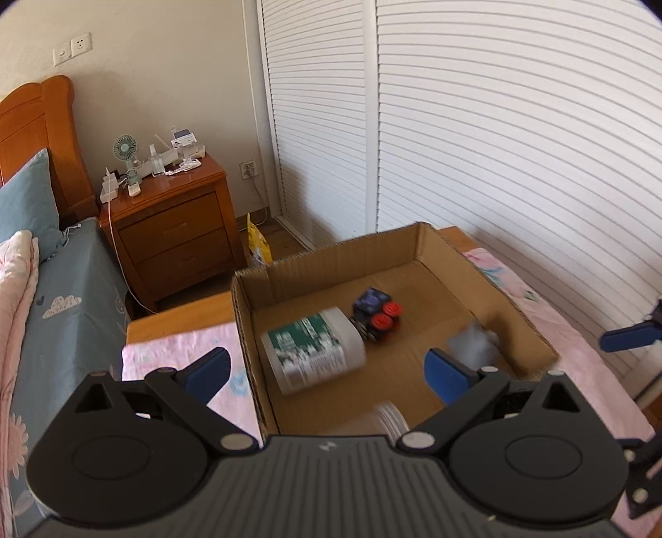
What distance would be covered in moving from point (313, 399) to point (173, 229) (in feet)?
2.962

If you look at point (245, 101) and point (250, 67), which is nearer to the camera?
point (250, 67)

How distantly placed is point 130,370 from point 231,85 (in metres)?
1.256

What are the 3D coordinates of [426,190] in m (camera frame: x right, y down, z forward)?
(0.222, -0.194, 0.645)

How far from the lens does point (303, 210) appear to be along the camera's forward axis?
135.3 cm

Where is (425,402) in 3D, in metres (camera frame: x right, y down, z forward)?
(0.091, 0.115, 0.258)

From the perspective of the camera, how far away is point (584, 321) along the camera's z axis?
40.0cm

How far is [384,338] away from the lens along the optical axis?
0.317m

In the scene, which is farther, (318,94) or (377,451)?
(318,94)

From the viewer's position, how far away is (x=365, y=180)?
0.847 metres

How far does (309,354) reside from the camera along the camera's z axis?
0.256 metres

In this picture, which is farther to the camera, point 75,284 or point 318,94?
point 318,94

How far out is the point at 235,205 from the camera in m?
1.456

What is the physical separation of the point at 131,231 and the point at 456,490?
1079mm

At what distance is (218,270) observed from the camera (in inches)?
45.69

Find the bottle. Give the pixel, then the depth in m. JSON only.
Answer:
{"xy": [315, 352], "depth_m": 0.258}

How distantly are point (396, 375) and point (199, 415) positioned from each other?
0.246 meters

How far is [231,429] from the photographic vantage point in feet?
0.205
